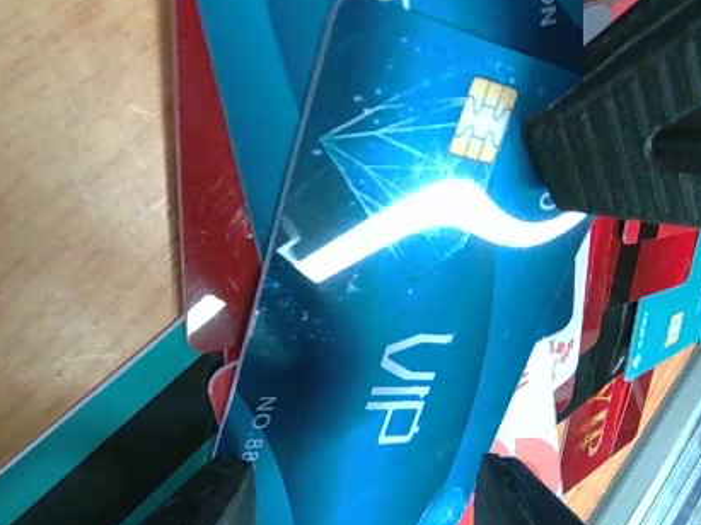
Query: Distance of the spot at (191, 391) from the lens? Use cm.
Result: 8.8
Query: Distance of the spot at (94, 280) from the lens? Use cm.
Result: 7.4
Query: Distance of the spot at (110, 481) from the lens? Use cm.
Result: 8.4
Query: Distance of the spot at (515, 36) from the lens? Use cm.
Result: 9.0
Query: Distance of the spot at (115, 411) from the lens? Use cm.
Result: 8.1
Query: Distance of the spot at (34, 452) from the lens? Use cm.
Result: 7.6
